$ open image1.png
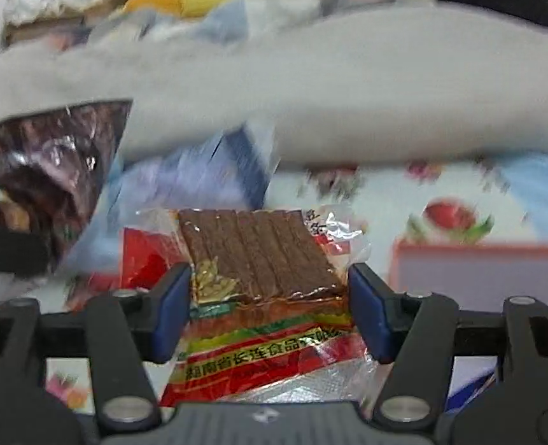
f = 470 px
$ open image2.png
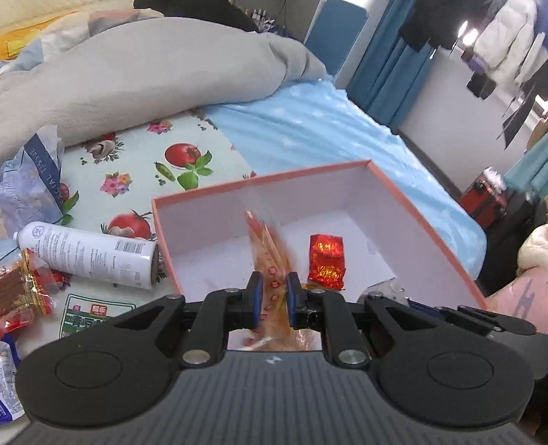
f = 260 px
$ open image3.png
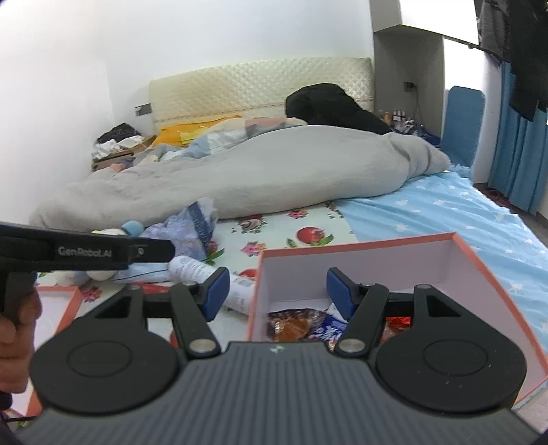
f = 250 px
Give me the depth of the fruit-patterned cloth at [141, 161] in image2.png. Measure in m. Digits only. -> 0.416
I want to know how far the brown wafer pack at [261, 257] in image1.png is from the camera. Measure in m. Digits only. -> 0.148
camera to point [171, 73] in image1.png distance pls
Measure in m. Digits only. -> 0.785
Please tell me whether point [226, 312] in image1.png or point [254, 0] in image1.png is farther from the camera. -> point [254, 0] in image1.png
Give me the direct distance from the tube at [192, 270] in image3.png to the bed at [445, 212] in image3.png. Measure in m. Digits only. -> 0.665
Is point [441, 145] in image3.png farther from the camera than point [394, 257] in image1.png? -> yes
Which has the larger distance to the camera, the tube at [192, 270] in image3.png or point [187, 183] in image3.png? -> point [187, 183] in image3.png
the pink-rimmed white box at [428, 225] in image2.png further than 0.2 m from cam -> yes
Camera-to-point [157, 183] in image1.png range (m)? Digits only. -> 0.510
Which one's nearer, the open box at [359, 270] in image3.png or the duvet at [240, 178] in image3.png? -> open box
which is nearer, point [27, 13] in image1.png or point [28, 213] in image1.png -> point [28, 213] in image1.png
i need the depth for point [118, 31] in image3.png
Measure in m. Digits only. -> 1.475
